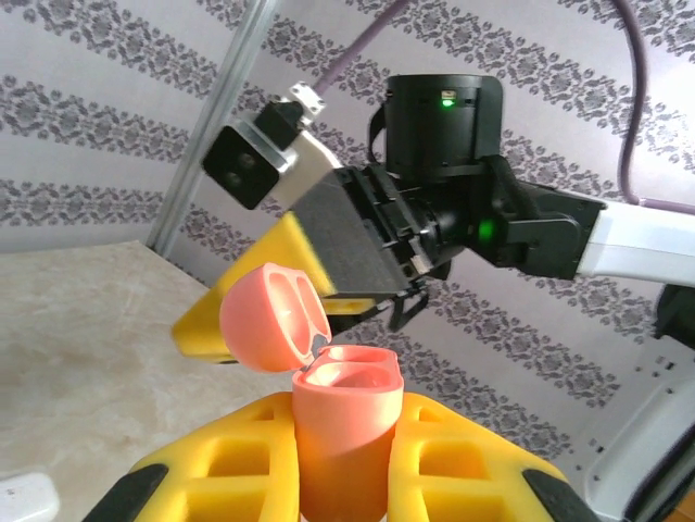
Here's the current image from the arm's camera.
How far is pixel <91, 376> from me, looking through this camera, in cm?
Answer: 47.1 cm.
How far is pixel <215, 201> from pixel <165, 372>, in cm?
Answer: 43.0 cm.
Need depth of pixel <215, 201> from the camera. [cm]
Answer: 87.6 cm.
How far off is pixel <594, 465> from pixel <248, 430>, in cm?
Answer: 46.6 cm.
